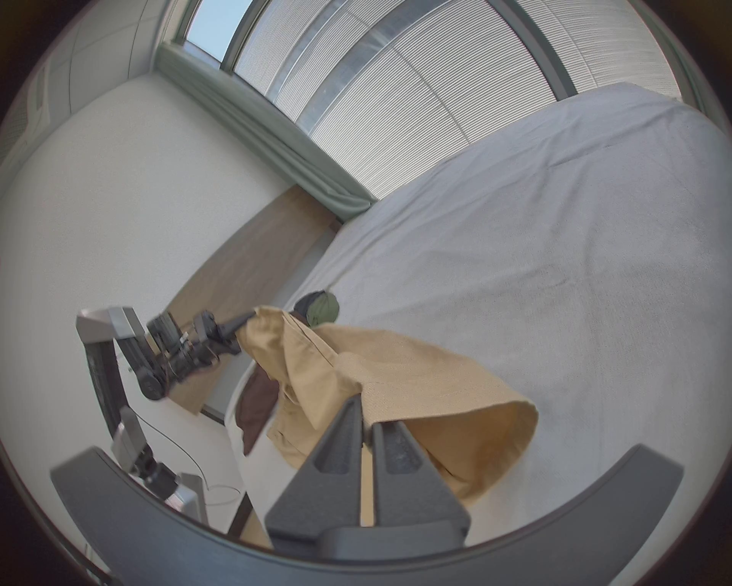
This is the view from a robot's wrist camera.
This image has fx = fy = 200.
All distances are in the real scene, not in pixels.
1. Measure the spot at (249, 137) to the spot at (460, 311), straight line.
approximately 63.2 inches
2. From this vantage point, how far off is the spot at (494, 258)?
approximately 10.2 inches
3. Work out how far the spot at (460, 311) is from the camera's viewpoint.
approximately 9.8 inches
